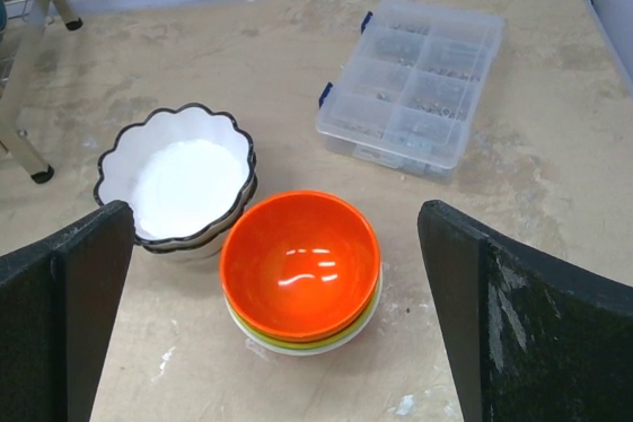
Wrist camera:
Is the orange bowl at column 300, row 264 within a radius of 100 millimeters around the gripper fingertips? Nope
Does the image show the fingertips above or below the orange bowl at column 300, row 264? Above
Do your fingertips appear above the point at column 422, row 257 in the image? Yep
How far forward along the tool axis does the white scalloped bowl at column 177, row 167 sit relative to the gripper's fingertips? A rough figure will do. ~8 inches
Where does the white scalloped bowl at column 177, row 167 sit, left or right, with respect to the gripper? Left
